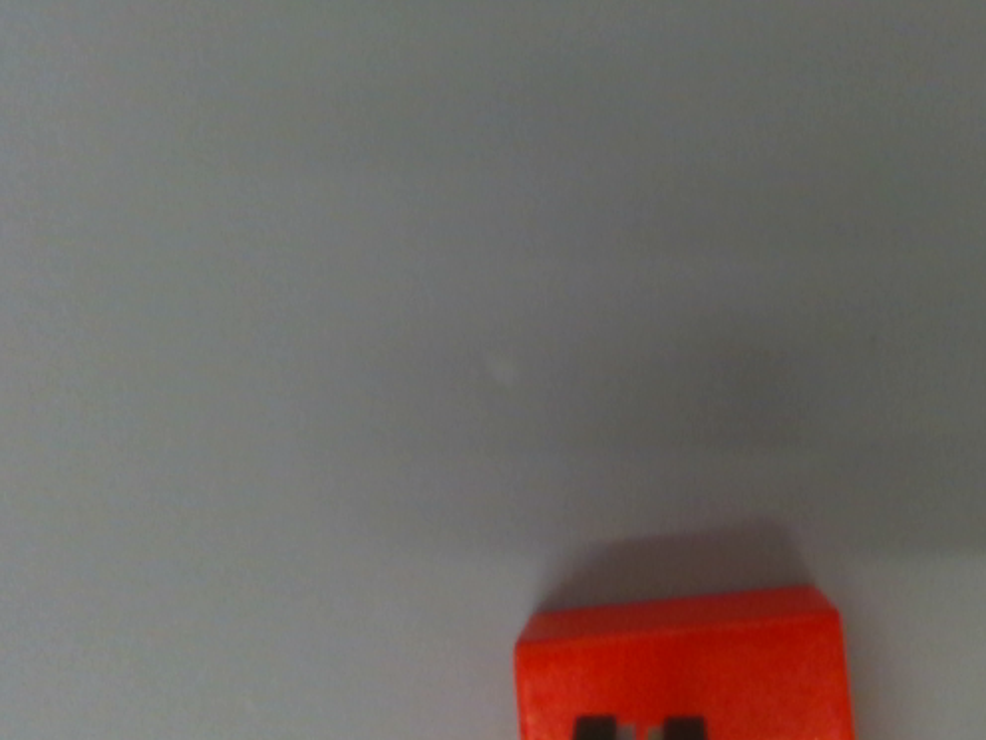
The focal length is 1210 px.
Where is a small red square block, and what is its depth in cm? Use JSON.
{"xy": [752, 661], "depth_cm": 16.1}
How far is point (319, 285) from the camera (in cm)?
18.3
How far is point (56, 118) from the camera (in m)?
0.183
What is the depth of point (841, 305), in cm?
18.4
